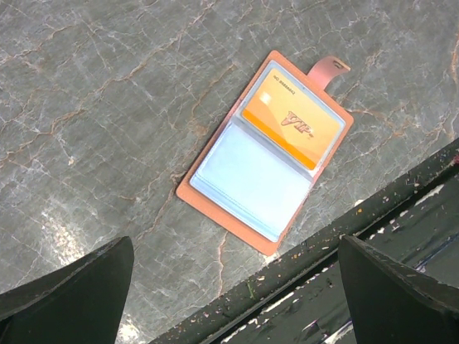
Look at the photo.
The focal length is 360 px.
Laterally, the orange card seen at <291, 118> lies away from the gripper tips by 4.9 centimetres right.
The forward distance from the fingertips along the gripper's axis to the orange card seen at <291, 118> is 18.3 centimetres.
